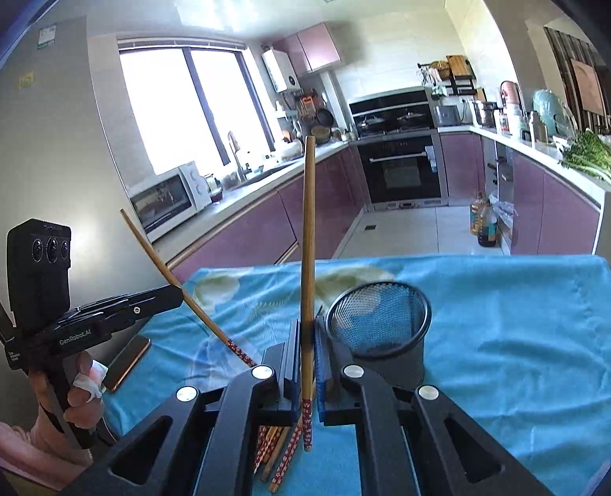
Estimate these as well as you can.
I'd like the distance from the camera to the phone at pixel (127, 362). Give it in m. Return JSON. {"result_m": 0.4}
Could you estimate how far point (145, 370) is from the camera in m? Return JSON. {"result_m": 0.3}
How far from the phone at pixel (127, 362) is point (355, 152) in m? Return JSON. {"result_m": 2.4}
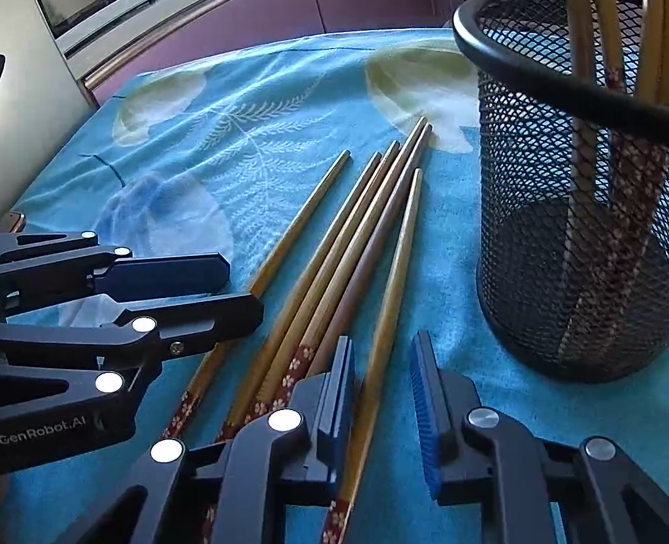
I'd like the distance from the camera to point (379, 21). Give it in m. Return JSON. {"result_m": 1.3}
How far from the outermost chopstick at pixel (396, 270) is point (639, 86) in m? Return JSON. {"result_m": 0.1}
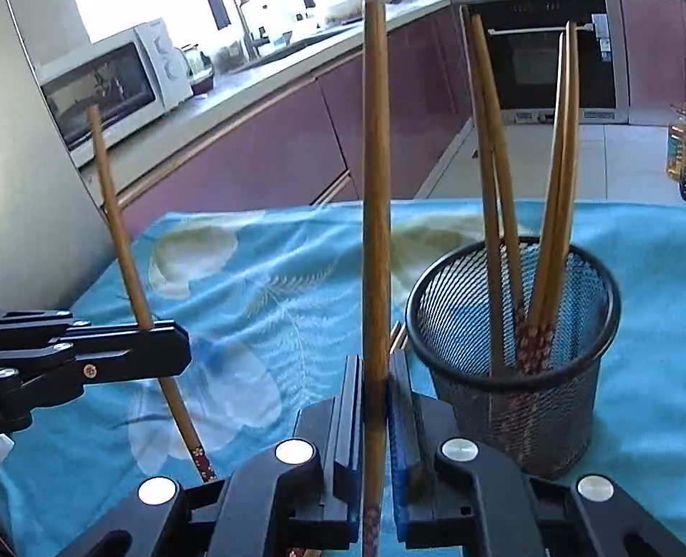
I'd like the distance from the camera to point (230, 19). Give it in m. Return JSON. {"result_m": 1.6}
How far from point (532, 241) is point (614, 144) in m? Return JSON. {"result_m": 2.1}
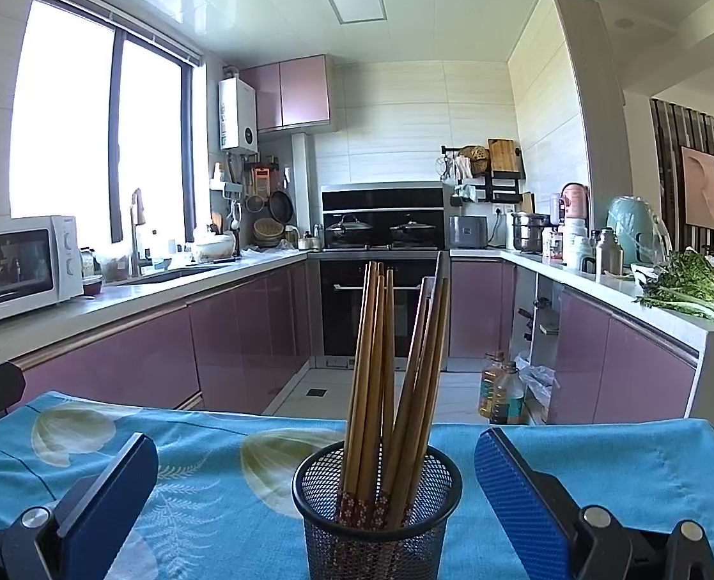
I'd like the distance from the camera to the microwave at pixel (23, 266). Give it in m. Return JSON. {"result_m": 0.7}
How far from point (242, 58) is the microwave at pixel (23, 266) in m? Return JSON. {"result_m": 2.4}
